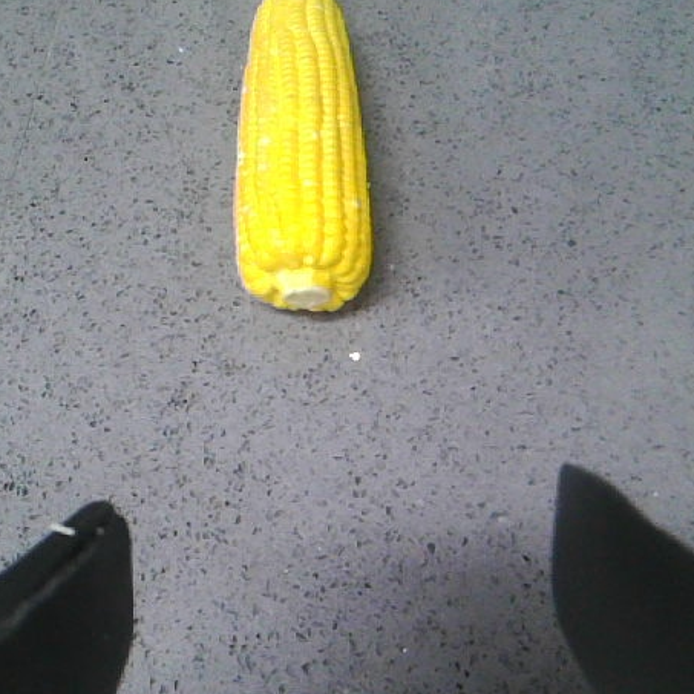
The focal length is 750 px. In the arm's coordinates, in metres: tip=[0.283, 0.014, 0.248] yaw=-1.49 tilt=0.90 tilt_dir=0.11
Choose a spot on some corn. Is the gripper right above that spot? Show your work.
Corn: pixel (301, 180)
Spot straight below the gripper: (369, 675)
Gap right in the image ≈ -0.017 m
Gap up in the image ≈ 0.159 m
Image right, in the arm's axes = (cos(yaw), sin(yaw)) = (cos(-1.49), sin(-1.49)) = (0.081, -0.997)
Image up, in the arm's axes = (-sin(yaw), cos(yaw)) = (0.997, 0.081)
Move = gap right × image right + gap up × image up = -0.017 × (0.081, -0.997) + 0.159 × (0.997, 0.081) = (0.157, 0.030) m
Goal = tip + move = (0.283, 0.014) + (0.157, 0.030) = (0.440, 0.044) m
Length of the move = √(0.157² + 0.030²) = 0.160 m
Lined up (within 0.02 m)? 0.160 ≥ 0.02, so no
